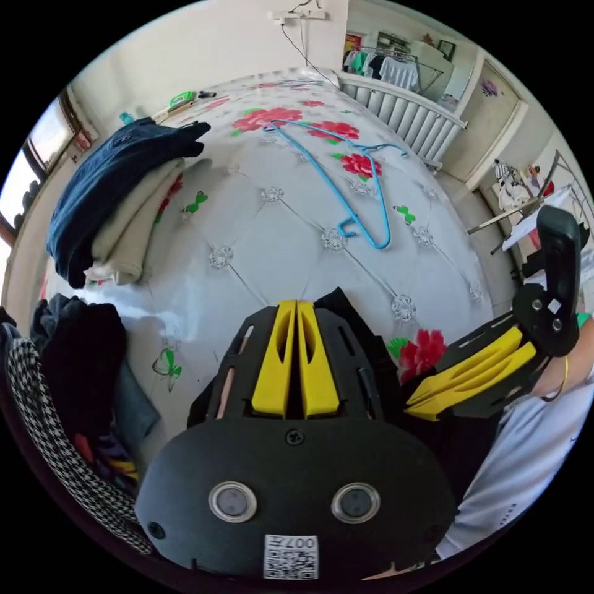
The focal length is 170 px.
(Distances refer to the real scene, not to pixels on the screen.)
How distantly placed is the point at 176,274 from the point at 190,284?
0.087 ft

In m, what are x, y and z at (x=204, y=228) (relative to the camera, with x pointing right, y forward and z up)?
(-0.109, 0.173, 0.084)

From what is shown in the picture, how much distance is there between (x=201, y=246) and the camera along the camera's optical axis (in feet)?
0.547

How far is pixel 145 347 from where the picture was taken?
5.47 inches

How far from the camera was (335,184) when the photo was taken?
0.630 ft

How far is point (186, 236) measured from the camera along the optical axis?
0.172m

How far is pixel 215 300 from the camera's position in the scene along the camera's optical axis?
0.491ft

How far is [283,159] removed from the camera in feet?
0.671

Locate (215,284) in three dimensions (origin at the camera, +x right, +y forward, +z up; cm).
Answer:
(-8.0, 15.4, 1.6)

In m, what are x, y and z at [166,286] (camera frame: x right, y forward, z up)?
(-0.143, 0.155, 0.017)

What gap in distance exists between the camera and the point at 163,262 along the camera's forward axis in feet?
0.539

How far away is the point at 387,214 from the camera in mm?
178

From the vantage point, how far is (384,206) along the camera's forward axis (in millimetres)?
181
